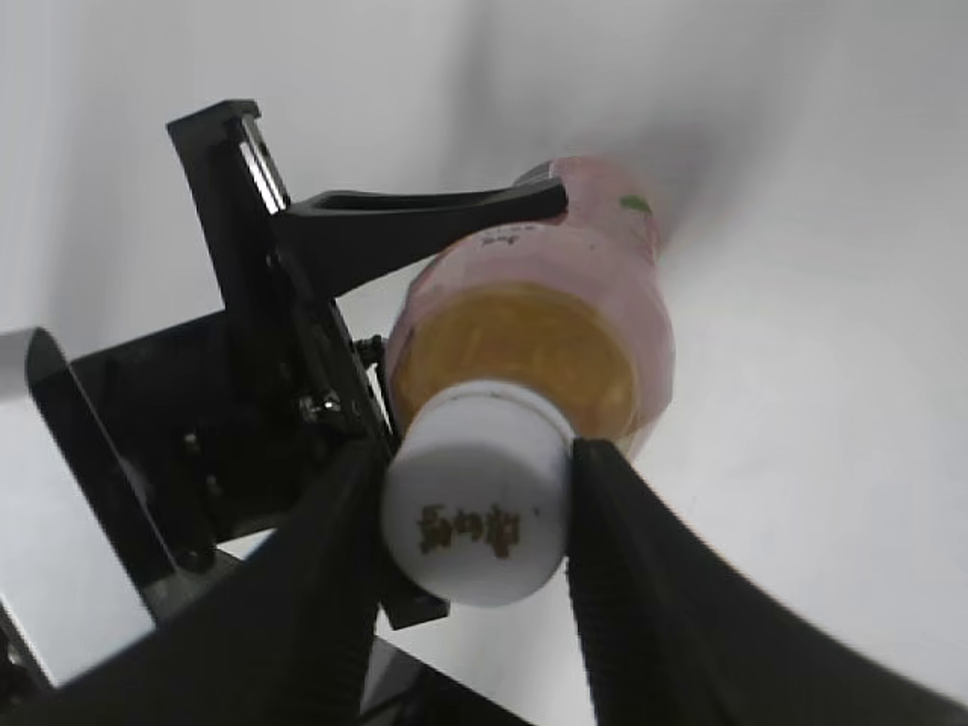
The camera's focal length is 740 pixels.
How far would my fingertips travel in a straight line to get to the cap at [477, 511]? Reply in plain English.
The cap at [477, 511] is 16 mm away.
